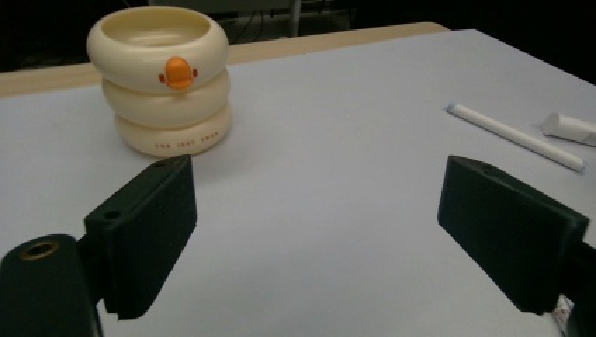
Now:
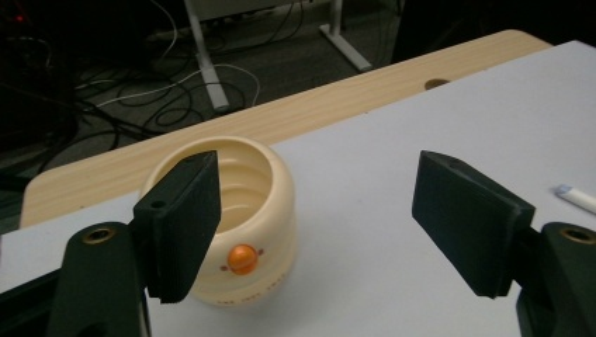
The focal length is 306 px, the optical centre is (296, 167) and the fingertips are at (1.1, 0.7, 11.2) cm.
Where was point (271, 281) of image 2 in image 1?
[206, 134]
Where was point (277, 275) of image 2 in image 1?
[212, 131]
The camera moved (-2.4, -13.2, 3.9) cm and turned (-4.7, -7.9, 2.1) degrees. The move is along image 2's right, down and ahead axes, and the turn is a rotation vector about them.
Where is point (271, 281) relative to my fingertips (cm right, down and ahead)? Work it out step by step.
Match in image 1: (206, 134)
Lens distortion: small
Without the rotation = (206, 134) rotated by (4.7, 7.9, -2.1) degrees = (248, 112)
Disparity in y = 112 - 281 = -169 px
Pixels from centre = 112 - 167 = -55 px
Depth = (focal length * move down - pixels from centre * move ahead) / disparity = (306 * (-13.2) - (-55) * 3.9) / (-169) = (-4039.2 - (-214.5)) / (-169) = -3824.7 / (-169) = 22.6 cm
Right of the camera = (x - centre x) * depth / focal length = (271 - 296) * 22.6 / 306 = -1.8 cm
Down from the camera = (y - centre y) * depth / focal length = (281 - 167) * 22.6 / 306 = 8.4 cm
From the fingertips = (right, down, depth) - fingertips = (-1.8, 8.4, 22.6) - (1.1, 0.7, 11.2) = (-2.9, 7.7, 11.4) cm
Would closing now pinch that exact spot? no
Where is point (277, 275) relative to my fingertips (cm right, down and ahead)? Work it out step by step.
Match in image 1: (212, 131)
Lens distortion: small
Without the rotation = (212, 131) rotated by (4.7, 7.9, -2.1) degrees = (254, 109)
Disparity in y = 109 - 275 = -166 px
Pixels from centre = 109 - 167 = -58 px
Depth = (focal length * move down - pixels from centre * move ahead) / disparity = (306 * (-13.2) - (-58) * 3.9) / (-166) = (-4039.2 - (-226.2)) / (-166) = -3813 / (-166) = 23.0 cm
Right of the camera = (x - centre x) * depth / focal length = (277 - 296) * 23.0 / 306 = -1.4 cm
Down from the camera = (y - centre y) * depth / focal length = (275 - 167) * 23.0 / 306 = 8.1 cm
From the fingertips = (right, down, depth) - fingertips = (-1.4, 8.1, 23.0) - (1.1, 0.7, 11.2) = (-2.5, 7.4, 11.8) cm
Would closing now pinch that exact spot? no
